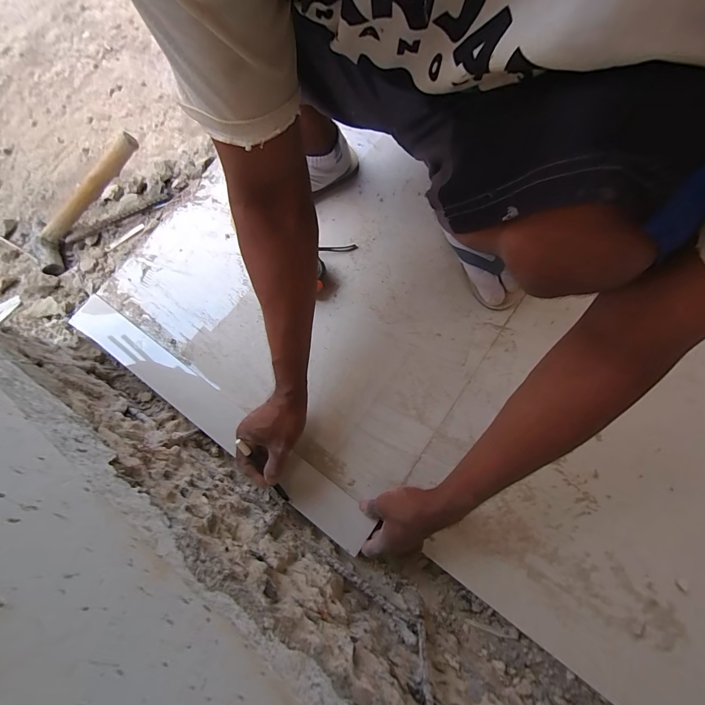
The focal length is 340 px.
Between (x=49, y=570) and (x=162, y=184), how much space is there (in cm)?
73.5

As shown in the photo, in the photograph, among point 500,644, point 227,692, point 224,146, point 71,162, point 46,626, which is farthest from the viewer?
point 71,162

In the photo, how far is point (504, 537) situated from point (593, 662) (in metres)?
0.161

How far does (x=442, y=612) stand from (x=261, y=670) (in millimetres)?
350

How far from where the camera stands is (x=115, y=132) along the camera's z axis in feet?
2.634

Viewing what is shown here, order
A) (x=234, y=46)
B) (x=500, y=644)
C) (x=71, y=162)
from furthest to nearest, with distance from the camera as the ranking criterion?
(x=71, y=162), (x=500, y=644), (x=234, y=46)

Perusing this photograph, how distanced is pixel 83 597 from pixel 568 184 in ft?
1.028

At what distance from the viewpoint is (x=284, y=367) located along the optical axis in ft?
1.361

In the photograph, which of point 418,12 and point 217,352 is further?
point 217,352

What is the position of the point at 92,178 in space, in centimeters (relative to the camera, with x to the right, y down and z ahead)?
(-45.7, -30.6, 59.4)

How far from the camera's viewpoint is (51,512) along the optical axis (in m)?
0.208

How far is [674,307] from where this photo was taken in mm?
219

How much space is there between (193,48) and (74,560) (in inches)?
12.40

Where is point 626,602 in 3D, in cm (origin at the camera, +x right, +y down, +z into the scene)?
(34.7, 31.7, 42.8)

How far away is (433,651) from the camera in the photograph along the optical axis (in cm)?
40.8

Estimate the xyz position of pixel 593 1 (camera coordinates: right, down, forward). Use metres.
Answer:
(0.094, -0.137, 0.132)

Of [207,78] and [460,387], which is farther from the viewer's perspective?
[460,387]

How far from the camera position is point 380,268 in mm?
576

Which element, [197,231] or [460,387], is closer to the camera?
[460,387]

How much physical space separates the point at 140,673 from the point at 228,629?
69 millimetres

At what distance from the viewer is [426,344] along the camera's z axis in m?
0.538

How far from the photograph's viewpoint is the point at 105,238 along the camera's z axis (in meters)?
0.682

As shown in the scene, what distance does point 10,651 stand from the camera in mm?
135
